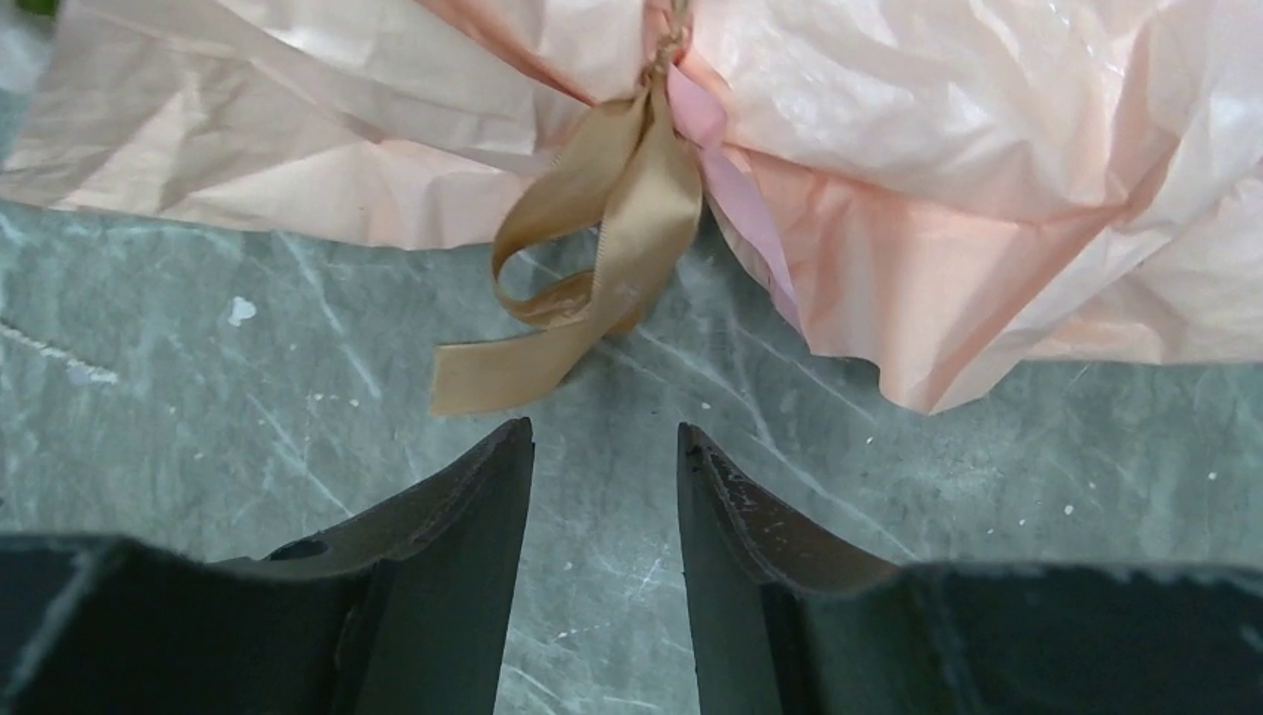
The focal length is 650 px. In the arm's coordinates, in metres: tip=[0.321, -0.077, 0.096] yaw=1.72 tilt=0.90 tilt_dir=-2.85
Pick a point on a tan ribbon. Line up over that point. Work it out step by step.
Tan ribbon: pixel (620, 179)
Where the gripper would land: (657, 410)
Gap right in the image ≈ -0.001 m
Gap up in the image ≈ 0.066 m
Image right, in the arm's axes = (cos(yaw), sin(yaw)) = (cos(1.72), sin(1.72)) = (-0.149, 0.989)
Image up, in the arm's axes = (-sin(yaw), cos(yaw)) = (-0.989, -0.149)
Move = gap right × image right + gap up × image up = -0.001 × (-0.149, 0.989) + 0.066 × (-0.989, -0.149) = (-0.065, -0.011) m
Goal = tip + move = (0.321, -0.077) + (-0.065, -0.011) = (0.256, -0.088) m
Distance to move = √((-0.065)² + (-0.011)²) = 0.066 m
Lined up before the move (within 0.02 m)? 0.066 ≥ 0.02, so no
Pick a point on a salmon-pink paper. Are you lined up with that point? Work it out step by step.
Salmon-pink paper: pixel (997, 149)
Where the gripper would land: (657, 410)
Gap right in the image ≈ 0.096 m
Gap up in the image ≈ 0.074 m
Image right, in the arm's axes = (cos(yaw), sin(yaw)) = (cos(1.72), sin(1.72)) = (-0.149, 0.989)
Image up, in the arm's axes = (-sin(yaw), cos(yaw)) = (-0.989, -0.149)
Move = gap right × image right + gap up × image up = 0.096 × (-0.149, 0.989) + 0.074 × (-0.989, -0.149) = (-0.087, 0.084) m
Goal = tip + move = (0.321, -0.077) + (-0.087, 0.084) = (0.234, 0.007) m
Distance to move = √((-0.087)² + 0.084²) = 0.121 m
Lined up (within 0.02 m)? 0.121 ≥ 0.02, so no
